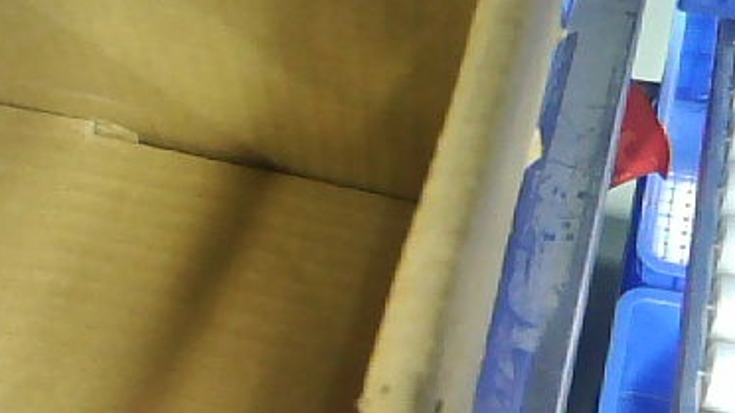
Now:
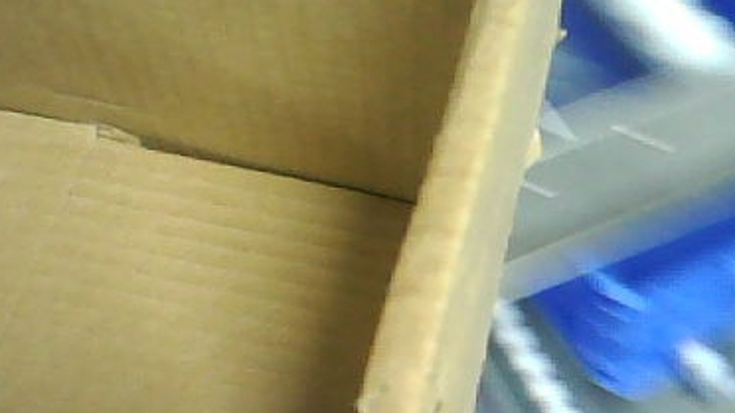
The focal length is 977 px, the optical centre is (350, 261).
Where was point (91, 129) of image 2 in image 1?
[89, 124]
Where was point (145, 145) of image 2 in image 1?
[143, 141]
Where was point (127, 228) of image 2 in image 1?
[125, 222]
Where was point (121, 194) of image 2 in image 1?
[119, 189]
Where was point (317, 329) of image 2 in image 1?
[315, 324]
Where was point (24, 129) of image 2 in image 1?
[22, 123]
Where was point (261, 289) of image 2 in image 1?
[260, 284]
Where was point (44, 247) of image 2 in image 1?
[42, 242]
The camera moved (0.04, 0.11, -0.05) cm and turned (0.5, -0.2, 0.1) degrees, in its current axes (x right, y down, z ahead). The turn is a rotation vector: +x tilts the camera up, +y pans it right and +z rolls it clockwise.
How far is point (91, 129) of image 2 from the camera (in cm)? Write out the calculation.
Match in image 1: (89, 124)
Lens distortion: small
Without the rotation = (89, 124) rotated by (-0.5, 0.2, -0.1) degrees = (93, 133)
Disparity in y = 133 - 129 = 4 px, too small to triangulate
Depth by eye ≈ 34.2 cm
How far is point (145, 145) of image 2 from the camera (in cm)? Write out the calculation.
Match in image 1: (143, 141)
Lens distortion: small
Without the rotation = (143, 141) rotated by (-0.5, 0.2, -0.1) degrees = (147, 150)
Disparity in y = 150 - 145 = 5 px, too small to triangulate
Depth by eye ≈ 34.0 cm
